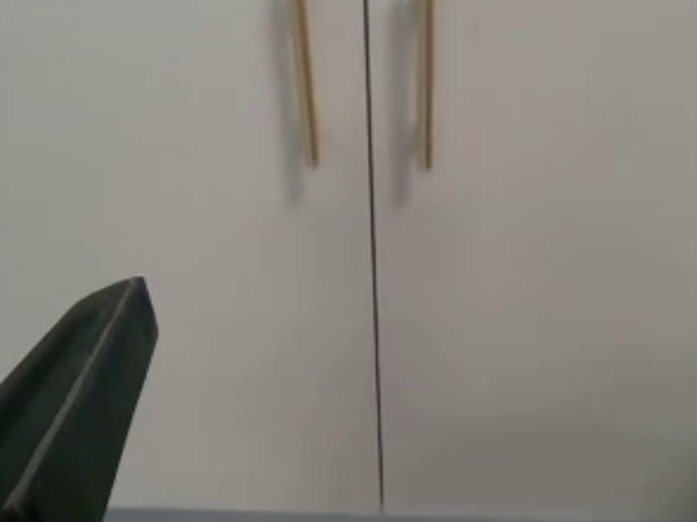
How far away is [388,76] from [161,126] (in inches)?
6.68

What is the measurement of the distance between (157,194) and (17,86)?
0.397 feet

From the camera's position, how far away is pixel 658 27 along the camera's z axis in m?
0.504

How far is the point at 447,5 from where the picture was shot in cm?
51.1

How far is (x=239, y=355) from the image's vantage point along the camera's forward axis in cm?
70.7

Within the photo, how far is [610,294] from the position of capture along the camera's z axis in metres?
0.631

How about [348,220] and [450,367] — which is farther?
[450,367]

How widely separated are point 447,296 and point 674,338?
0.204m

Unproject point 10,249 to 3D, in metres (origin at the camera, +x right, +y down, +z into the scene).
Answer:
(-0.281, -0.009, 0.658)

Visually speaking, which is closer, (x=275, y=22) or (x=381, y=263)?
(x=275, y=22)

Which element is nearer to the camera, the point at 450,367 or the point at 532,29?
the point at 532,29

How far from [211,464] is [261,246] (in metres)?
0.286

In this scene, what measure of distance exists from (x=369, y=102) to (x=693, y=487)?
20.82 inches

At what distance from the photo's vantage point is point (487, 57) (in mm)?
527

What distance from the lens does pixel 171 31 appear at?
537mm

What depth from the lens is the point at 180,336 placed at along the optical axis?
69.8 centimetres

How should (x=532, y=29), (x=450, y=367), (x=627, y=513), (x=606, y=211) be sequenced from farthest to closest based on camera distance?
1. (x=627, y=513)
2. (x=450, y=367)
3. (x=606, y=211)
4. (x=532, y=29)

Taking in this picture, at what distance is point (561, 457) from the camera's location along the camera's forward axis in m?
0.752

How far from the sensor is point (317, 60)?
1.771ft

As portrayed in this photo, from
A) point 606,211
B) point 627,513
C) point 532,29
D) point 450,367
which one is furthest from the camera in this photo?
point 627,513

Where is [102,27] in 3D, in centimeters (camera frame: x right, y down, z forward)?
(-16.4, -15.5, 54.0)

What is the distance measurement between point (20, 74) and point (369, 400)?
39.8 centimetres

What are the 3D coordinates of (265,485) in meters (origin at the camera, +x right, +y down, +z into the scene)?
(-0.088, 0.240, 0.809)
